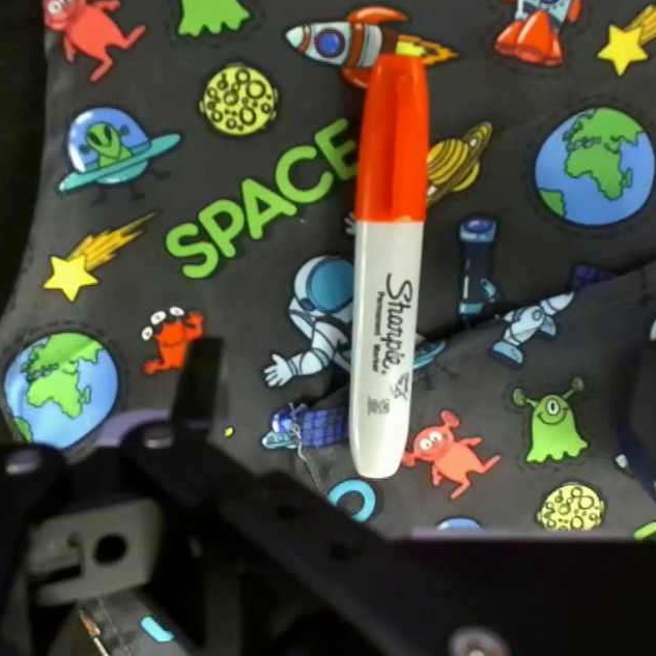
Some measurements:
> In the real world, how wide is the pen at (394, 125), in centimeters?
I'd say 2 centimeters.
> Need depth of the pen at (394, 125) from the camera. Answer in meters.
Maybe 0.23 meters.
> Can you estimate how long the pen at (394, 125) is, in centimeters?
Approximately 14 centimeters.
